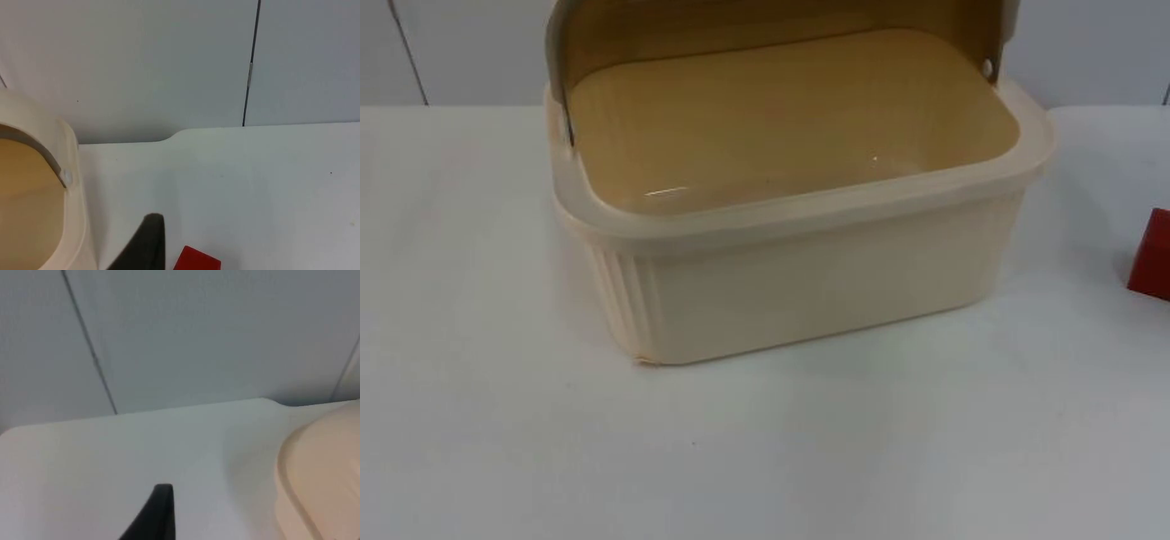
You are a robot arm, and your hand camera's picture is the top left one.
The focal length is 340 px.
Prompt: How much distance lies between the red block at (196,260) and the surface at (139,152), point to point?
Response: I get 9.6 in.

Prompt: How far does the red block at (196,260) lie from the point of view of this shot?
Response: Close to 16.8 in.

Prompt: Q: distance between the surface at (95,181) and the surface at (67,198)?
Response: 7.4 in

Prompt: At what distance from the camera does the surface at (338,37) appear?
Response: It's about 19.3 in away.

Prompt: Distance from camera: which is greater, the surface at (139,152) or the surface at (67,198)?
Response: The surface at (139,152) is the farther one.

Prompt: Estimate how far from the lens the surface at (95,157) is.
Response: Approximately 24.0 in.

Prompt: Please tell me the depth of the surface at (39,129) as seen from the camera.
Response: 14.2 in from the camera.

